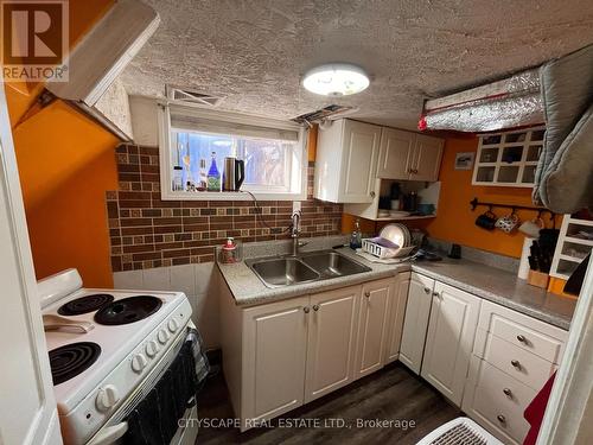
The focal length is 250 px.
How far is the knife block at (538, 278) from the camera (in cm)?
154.8
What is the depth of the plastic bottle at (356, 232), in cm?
220.5
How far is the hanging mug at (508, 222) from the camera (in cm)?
182.6
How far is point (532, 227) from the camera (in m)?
1.645
